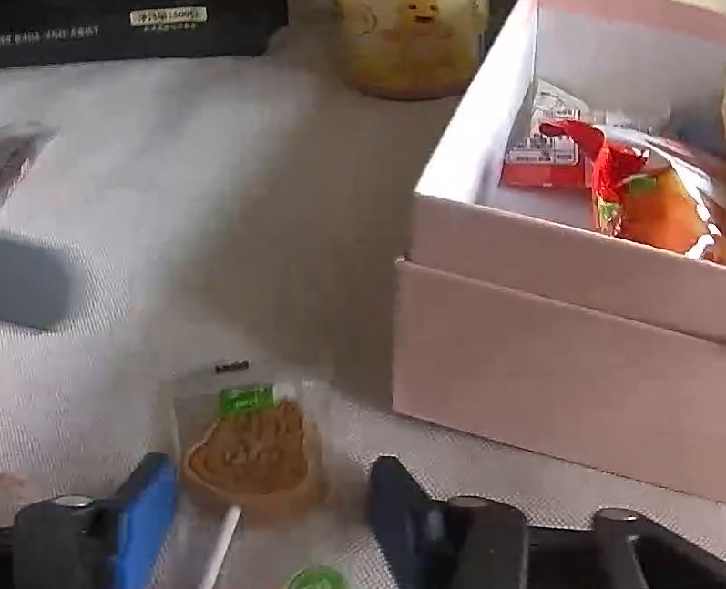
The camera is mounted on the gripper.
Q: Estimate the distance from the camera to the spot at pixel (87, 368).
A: 196 millimeters
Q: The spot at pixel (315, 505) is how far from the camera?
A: 161 millimeters
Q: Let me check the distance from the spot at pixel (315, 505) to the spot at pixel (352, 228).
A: 114 millimeters
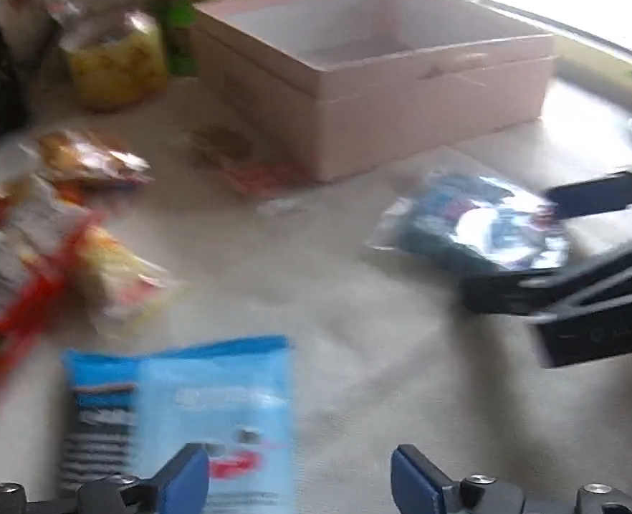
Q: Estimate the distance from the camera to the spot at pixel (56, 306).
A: 236 millimeters
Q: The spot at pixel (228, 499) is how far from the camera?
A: 157 millimeters
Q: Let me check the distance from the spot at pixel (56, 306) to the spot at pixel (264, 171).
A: 144 millimeters
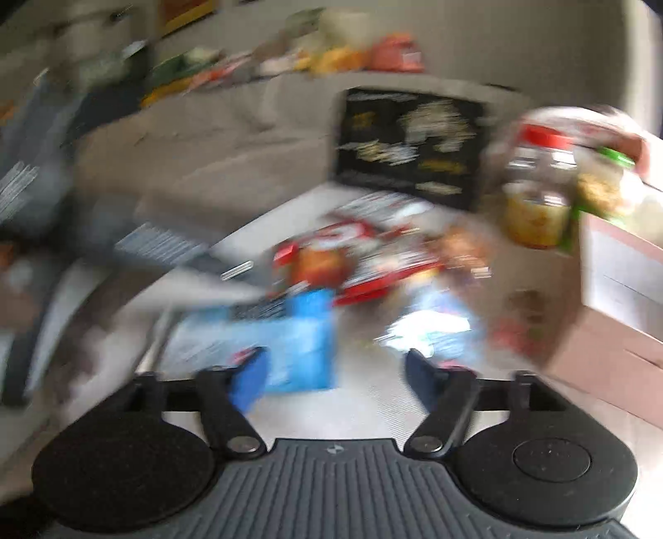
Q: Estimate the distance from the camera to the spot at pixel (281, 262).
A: 299 millimeters
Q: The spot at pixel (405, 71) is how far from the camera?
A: 940 millimeters
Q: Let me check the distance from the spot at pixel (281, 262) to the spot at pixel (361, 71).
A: 1076 millimeters
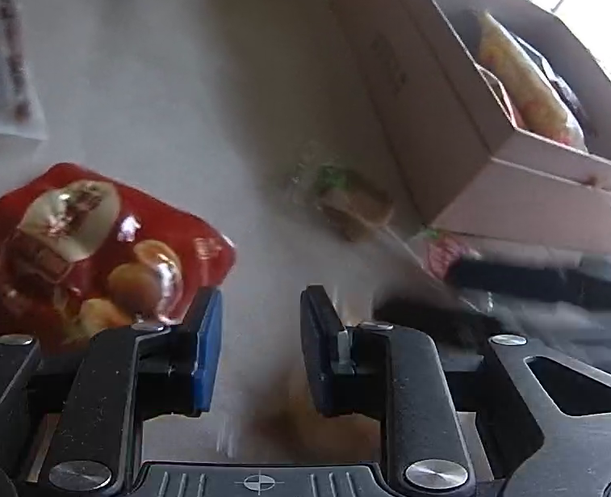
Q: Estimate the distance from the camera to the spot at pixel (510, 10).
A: 428 millimeters
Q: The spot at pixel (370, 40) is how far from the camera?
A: 352 millimeters
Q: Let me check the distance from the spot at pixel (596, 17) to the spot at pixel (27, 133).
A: 2678 millimeters
